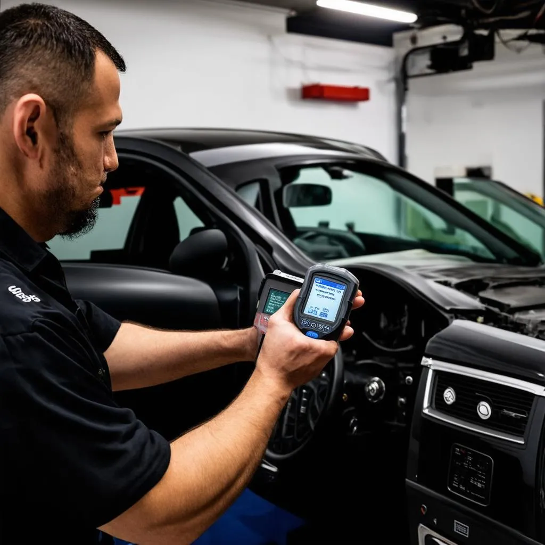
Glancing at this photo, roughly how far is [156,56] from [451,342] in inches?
228

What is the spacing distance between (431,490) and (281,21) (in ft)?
23.2

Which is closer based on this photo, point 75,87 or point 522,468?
point 75,87

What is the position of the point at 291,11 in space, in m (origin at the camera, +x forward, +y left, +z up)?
(8.24, -0.20, 2.78)

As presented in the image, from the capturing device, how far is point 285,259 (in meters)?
2.41

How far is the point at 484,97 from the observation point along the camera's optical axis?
9945mm

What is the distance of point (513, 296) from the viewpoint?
2.25 meters

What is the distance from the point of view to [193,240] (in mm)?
2357

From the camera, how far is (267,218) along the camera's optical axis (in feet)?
8.63

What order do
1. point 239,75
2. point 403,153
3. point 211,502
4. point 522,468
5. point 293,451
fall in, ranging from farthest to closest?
point 403,153 → point 239,75 → point 293,451 → point 522,468 → point 211,502

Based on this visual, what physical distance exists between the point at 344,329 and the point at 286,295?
0.24m

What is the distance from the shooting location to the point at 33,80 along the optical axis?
1.18 m

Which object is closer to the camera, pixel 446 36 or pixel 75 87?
pixel 75 87

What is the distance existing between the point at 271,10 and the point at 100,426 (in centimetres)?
758

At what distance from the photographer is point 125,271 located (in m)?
2.59

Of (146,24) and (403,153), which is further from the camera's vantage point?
(403,153)

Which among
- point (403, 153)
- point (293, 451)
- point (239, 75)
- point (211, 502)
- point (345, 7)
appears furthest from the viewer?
point (403, 153)

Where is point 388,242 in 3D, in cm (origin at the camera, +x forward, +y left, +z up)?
(309, -46, 12)

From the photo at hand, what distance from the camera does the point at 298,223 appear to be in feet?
9.97

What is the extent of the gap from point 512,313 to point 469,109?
27.6ft

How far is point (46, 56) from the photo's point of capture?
1.19 m

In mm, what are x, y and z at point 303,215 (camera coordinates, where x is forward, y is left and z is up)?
(3021, -120, 224)

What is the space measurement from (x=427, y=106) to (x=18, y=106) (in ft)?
30.0
